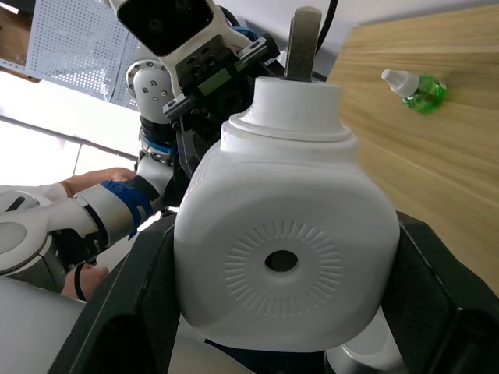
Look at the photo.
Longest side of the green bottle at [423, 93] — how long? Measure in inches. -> 3.2 inches
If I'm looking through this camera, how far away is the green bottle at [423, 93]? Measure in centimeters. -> 36.9 centimeters
